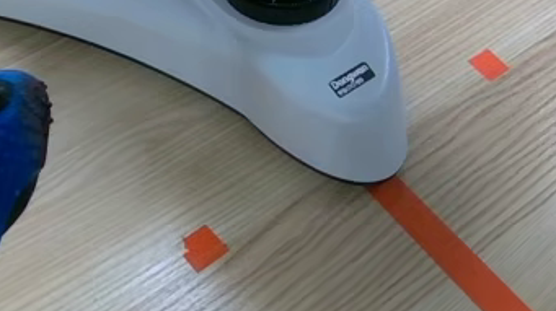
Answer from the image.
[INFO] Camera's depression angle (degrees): 57
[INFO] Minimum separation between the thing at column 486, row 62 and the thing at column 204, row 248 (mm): 196
